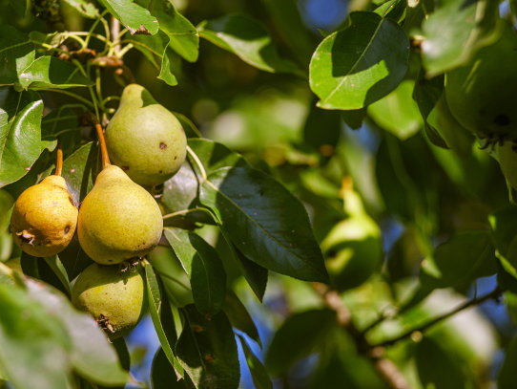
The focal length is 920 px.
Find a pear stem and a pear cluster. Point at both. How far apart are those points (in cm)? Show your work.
Pear stem: pixel (103, 147), depth ≈ 57.9 cm
Pear cluster: pixel (110, 210), depth ≈ 52.8 cm
Difference in the image plane ≈ 4.0 cm
Depth difference = 57.9 − 52.8 = 5.1 cm
Distance = √(difference in the image plane² + depth difference²) = √(4.0² + 5.1²) = 6.5 cm
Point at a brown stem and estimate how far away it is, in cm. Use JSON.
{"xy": [443, 317], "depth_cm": 76.9}
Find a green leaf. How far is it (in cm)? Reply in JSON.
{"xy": [264, 222], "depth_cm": 60.1}
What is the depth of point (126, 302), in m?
0.549
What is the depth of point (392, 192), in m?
0.872
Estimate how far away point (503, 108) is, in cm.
54.6
